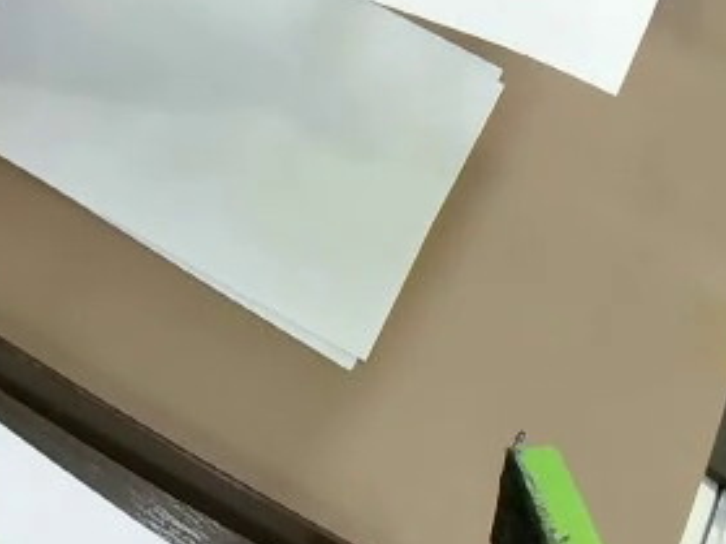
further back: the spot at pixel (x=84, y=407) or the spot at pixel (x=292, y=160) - The spot at pixel (x=292, y=160)
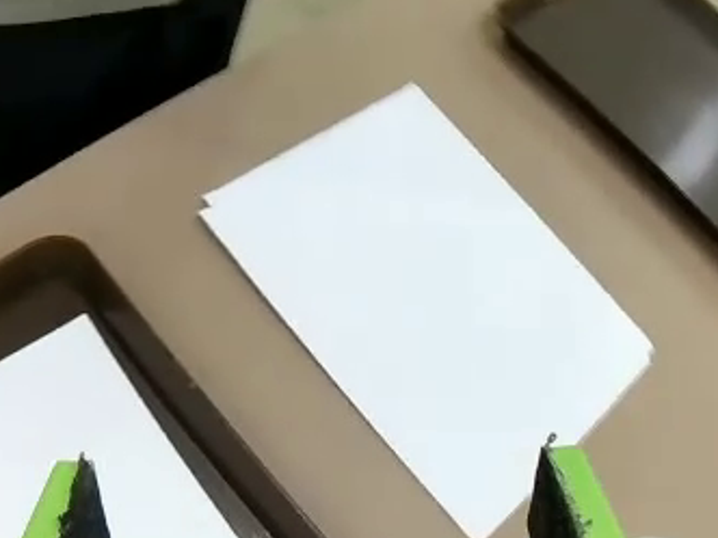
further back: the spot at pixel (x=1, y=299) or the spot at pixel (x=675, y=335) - The spot at pixel (x=675, y=335)
